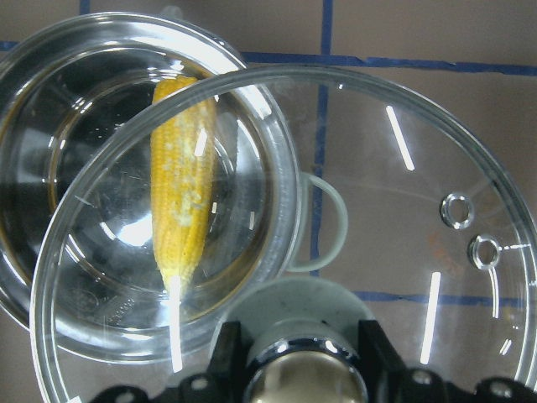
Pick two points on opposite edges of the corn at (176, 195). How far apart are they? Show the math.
Actual size ≈ 4.0 cm
Opposite edges: (151, 195), (209, 196)
Apparent size = sqrt((209 - 151)^2 + (196 - 195)^2) = 58 px
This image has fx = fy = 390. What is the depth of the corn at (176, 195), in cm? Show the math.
Depth = focal length * actual size / apparent size = 390 * 4.0 / 58 = 26.9 cm
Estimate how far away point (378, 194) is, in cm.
39.2
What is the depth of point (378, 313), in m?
0.411
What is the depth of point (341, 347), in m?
0.127
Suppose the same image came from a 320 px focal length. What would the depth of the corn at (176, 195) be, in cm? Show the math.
Depth = focal length * actual size / apparent size = 320 * 4.0 / 58 = 22.1 cm
